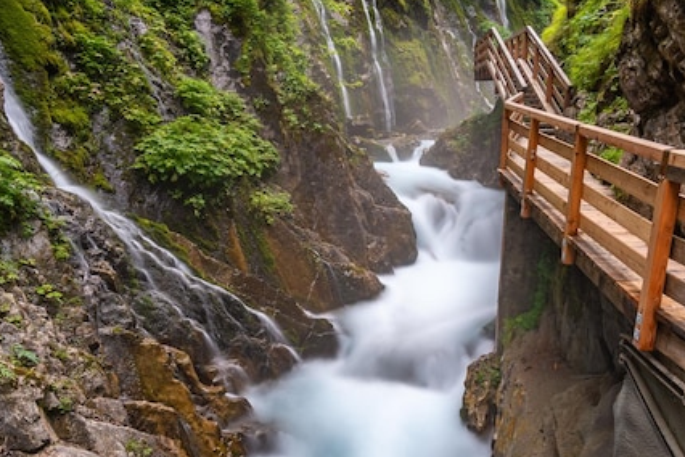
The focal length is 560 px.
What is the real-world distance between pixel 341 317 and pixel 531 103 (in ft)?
17.4

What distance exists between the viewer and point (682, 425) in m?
3.42

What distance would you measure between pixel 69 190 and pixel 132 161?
130 centimetres

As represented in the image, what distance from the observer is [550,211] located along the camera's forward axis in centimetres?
582

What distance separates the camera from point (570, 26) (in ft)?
38.9

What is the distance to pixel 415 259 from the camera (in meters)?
13.3

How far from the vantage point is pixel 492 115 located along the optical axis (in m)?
16.8

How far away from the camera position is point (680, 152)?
125 inches

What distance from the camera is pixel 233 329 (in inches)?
316

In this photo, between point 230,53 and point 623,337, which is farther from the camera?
point 230,53

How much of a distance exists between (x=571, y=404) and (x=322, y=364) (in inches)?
172

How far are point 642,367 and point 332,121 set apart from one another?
379 inches

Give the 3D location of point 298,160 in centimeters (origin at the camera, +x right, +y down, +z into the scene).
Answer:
(-92, -140, 1154)

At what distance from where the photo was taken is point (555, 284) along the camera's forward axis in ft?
22.9

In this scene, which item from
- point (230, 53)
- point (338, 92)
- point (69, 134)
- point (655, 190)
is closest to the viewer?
point (655, 190)

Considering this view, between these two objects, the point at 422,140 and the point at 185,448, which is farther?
the point at 422,140

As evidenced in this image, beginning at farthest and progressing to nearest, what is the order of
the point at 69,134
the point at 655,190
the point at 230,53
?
the point at 230,53, the point at 69,134, the point at 655,190

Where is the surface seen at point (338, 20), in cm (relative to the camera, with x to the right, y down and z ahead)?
(-18, -768, 2100)

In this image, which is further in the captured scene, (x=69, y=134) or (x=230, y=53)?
(x=230, y=53)

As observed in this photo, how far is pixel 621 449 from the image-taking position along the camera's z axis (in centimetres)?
401

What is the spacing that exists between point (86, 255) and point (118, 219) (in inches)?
51.3

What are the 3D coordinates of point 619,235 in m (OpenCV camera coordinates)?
(2.13, 0.06, 4.39)

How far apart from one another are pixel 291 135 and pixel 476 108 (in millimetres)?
17828
